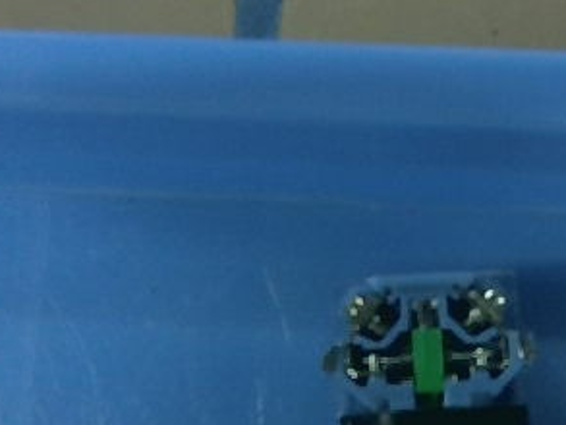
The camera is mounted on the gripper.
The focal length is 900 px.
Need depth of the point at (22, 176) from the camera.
It's about 7.5 in away.
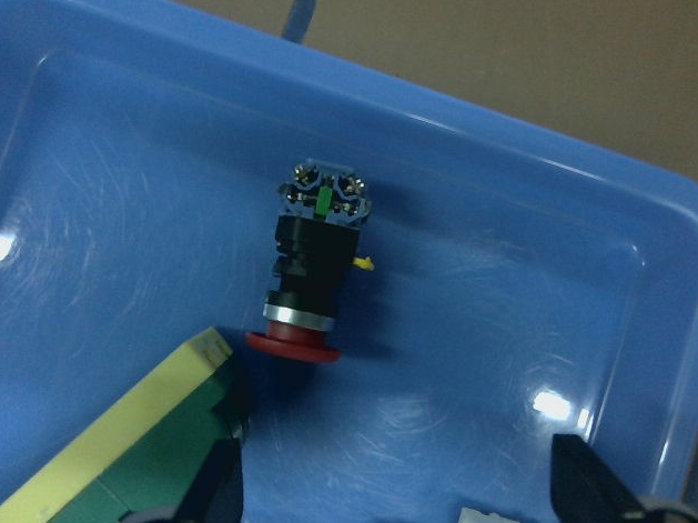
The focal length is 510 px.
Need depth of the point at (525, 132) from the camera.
It's about 7.9 in away.
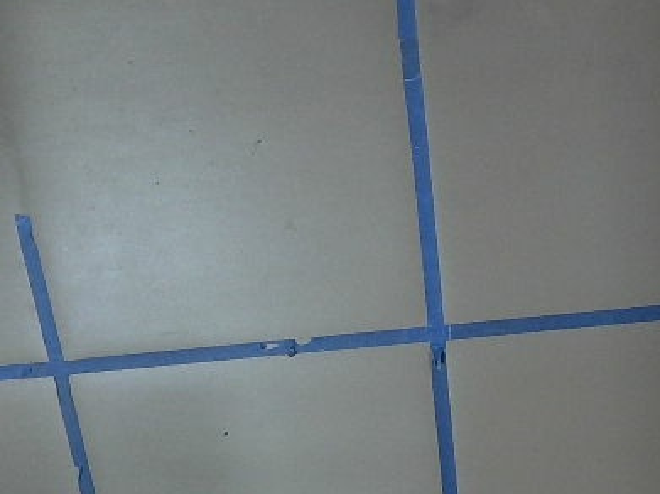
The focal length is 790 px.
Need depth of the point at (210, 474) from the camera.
It's about 20.6 in away.
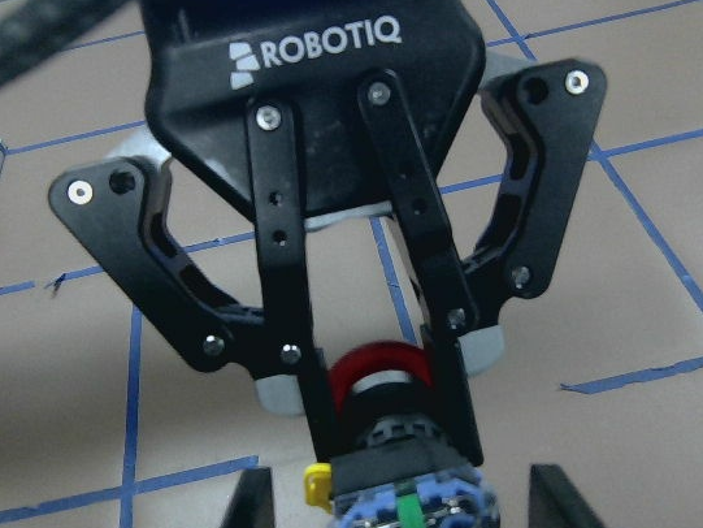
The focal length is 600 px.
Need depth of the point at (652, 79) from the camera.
It's about 26.8 in away.
